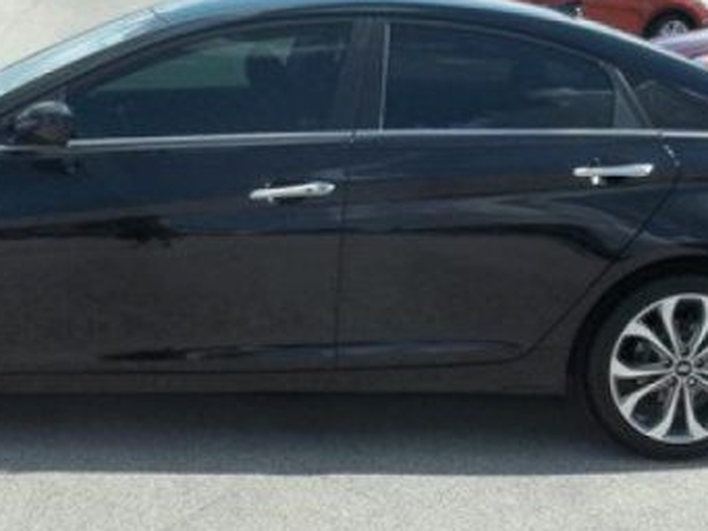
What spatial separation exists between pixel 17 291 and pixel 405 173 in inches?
54.6

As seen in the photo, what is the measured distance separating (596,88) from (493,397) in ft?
4.57

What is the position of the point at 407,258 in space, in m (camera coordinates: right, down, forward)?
(0.19, -0.02, 5.37)

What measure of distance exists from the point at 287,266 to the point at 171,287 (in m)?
0.40

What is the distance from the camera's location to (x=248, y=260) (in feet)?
17.4

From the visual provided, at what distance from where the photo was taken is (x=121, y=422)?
226 inches

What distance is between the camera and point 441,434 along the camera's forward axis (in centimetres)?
581

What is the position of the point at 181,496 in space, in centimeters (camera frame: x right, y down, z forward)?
(-56, 76, 503)

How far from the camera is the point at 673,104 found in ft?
18.5

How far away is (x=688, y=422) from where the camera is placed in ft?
18.2

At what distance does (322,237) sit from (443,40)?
0.84 meters

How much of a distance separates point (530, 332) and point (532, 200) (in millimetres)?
468

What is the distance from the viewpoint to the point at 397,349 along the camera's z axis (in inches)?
213

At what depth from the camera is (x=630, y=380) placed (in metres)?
5.53

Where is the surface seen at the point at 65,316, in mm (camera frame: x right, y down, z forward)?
(-984, 173, 5253)

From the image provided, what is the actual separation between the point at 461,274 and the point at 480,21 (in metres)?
0.92

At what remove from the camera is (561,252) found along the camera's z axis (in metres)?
5.44

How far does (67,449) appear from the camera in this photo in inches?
213
